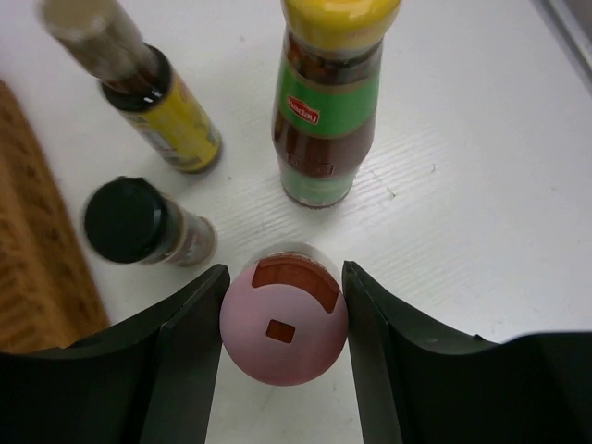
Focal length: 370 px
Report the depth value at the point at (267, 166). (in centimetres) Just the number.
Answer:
27.9
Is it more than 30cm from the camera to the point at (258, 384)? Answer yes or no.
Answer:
no
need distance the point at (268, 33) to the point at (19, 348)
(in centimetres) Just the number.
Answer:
30.0
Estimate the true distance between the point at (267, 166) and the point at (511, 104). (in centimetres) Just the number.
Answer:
19.8
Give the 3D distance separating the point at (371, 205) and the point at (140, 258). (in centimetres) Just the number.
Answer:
16.8
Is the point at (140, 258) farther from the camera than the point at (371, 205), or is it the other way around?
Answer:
point at (371, 205)
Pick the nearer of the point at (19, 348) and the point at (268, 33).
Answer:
point at (19, 348)
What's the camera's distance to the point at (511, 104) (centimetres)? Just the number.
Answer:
28.3
